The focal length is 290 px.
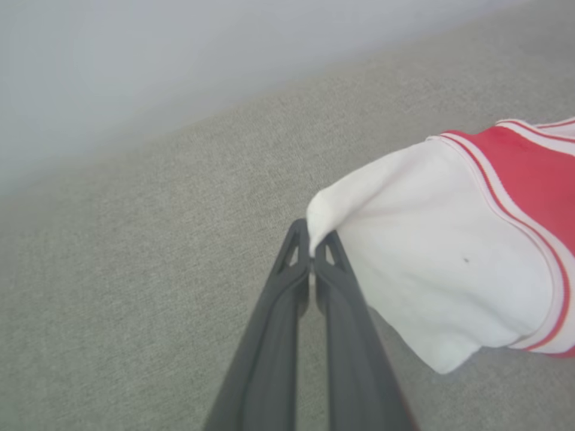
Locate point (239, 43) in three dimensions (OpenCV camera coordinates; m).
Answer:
(-0.065, -0.231, 0.395)

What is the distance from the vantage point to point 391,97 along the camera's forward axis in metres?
0.252

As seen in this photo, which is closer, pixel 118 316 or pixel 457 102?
pixel 118 316

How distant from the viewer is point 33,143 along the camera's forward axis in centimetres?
41.2

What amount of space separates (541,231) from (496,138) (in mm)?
78

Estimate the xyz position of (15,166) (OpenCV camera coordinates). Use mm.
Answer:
(-374, -68, 430)

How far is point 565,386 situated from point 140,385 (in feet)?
0.765

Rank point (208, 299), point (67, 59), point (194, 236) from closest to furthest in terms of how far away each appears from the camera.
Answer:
point (208, 299), point (194, 236), point (67, 59)

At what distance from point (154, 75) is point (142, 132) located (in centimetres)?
9.5

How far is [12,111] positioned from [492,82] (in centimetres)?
52.9

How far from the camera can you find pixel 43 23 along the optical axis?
309 mm

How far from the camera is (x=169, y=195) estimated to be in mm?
241

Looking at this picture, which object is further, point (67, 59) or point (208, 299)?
point (67, 59)

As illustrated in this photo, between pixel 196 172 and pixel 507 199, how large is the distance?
22.7cm

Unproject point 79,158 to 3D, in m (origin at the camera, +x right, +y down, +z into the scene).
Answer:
(-0.303, -0.083, 0.455)

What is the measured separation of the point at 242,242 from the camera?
206 millimetres

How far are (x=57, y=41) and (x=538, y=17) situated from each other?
536 mm

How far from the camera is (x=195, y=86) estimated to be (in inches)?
16.67

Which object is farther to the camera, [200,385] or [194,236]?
[194,236]

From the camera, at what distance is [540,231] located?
15.5 centimetres

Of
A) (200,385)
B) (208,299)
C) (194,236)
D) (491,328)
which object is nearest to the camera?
(491,328)

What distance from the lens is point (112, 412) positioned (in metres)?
0.171

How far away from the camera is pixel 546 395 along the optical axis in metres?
0.135
